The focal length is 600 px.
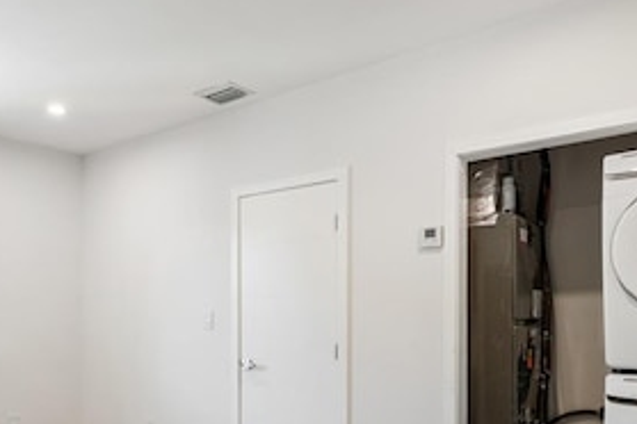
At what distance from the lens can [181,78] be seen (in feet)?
11.9

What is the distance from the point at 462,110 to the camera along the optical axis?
128 inches

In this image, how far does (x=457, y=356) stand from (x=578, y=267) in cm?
128

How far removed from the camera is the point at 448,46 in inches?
131

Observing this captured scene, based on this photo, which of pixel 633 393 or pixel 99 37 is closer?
pixel 633 393

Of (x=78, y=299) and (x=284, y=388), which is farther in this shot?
(x=78, y=299)

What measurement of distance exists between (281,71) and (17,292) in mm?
2729

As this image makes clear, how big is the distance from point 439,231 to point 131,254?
101 inches

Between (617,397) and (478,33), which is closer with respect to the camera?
(617,397)

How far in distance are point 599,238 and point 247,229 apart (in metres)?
2.14

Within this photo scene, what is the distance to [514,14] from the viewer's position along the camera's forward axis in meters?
3.12

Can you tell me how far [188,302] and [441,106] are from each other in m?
2.17

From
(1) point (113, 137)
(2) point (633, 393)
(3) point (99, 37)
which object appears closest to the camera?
(2) point (633, 393)

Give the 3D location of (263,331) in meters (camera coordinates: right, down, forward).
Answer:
(-0.37, 0.79, 3.80)

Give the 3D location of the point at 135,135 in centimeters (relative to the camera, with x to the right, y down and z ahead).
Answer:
(-145, -58, 468)

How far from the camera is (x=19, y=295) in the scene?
4.46m

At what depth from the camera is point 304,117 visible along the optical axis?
3.82m

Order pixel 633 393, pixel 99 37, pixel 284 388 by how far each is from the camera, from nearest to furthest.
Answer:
pixel 633 393 < pixel 99 37 < pixel 284 388

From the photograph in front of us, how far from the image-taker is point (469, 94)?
323cm

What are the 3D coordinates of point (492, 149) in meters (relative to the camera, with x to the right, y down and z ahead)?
(0.81, -0.27, 3.12)

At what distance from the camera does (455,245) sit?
3.13 m

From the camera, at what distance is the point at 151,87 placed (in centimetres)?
374

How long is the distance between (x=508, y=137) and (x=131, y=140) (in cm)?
293
